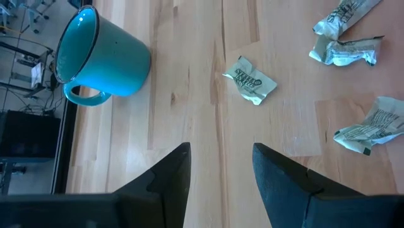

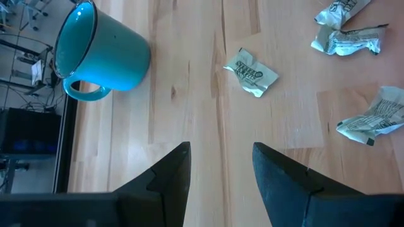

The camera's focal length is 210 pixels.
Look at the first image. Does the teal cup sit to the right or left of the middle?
Left.
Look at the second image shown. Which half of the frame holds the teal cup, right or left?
Left.
